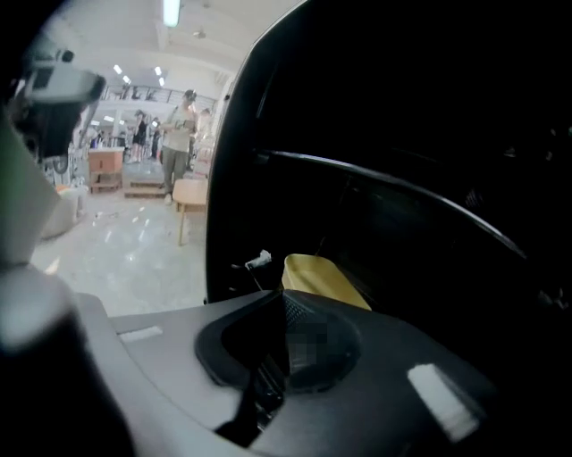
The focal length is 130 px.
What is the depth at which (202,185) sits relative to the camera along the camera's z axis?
4.819 feet

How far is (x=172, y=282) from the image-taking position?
2.396 feet

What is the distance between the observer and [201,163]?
228.5 centimetres

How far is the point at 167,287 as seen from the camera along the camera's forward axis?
682 mm

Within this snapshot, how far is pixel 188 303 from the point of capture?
66.4cm

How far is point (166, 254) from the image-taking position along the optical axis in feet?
2.97

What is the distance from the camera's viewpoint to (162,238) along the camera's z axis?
1.03m

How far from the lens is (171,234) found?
1.13 meters

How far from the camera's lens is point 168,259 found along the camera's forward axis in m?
0.88
